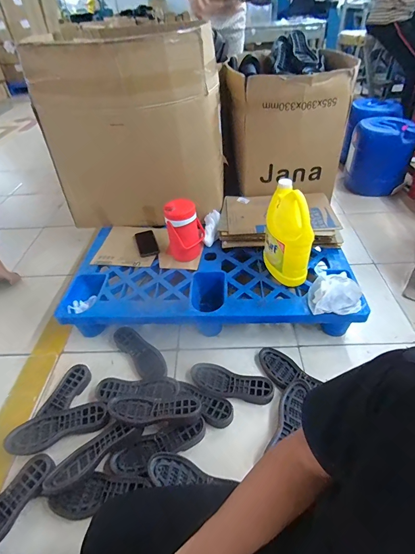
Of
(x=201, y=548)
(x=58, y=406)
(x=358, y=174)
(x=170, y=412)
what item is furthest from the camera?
(x=358, y=174)

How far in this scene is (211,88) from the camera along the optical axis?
3.412ft

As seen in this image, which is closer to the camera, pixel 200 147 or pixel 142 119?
pixel 142 119

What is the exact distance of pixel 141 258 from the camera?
119.6 centimetres

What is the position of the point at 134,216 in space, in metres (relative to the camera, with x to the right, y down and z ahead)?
(-0.309, -0.256, 1.297)

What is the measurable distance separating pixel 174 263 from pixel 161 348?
0.31 m

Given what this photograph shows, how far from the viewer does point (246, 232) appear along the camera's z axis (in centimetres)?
116.5

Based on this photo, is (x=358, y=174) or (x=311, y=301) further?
(x=358, y=174)

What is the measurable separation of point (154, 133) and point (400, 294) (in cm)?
105.4

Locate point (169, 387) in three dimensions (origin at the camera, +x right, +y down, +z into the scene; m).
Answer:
(-0.111, 0.319, 0.900)

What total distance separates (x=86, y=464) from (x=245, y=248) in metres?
0.85

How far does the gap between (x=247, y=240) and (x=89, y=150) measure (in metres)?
0.65

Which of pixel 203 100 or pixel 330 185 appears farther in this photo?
pixel 330 185

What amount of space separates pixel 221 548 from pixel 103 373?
2.210 ft

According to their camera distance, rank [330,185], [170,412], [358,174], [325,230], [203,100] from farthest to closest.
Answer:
1. [358,174]
2. [330,185]
3. [325,230]
4. [203,100]
5. [170,412]

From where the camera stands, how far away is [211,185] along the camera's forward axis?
1.22 metres

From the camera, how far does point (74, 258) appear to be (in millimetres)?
1459

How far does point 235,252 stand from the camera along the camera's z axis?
120.0 cm

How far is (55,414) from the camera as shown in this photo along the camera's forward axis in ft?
2.88

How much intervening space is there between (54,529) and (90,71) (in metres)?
1.17

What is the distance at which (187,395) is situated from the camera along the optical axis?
33.85 inches

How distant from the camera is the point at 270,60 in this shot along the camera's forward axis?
4.360ft

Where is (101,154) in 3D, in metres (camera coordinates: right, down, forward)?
(-0.371, -0.427, 1.073)
